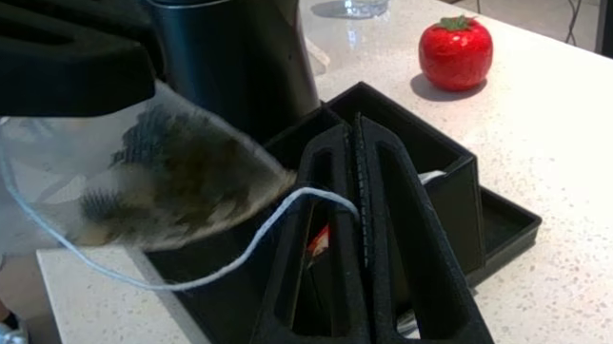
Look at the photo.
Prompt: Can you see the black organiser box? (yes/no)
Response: Yes

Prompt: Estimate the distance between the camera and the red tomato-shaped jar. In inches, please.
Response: 24.3 inches

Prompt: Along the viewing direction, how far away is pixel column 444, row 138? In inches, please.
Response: 15.7 inches

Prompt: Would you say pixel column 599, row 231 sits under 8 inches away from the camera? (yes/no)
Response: No

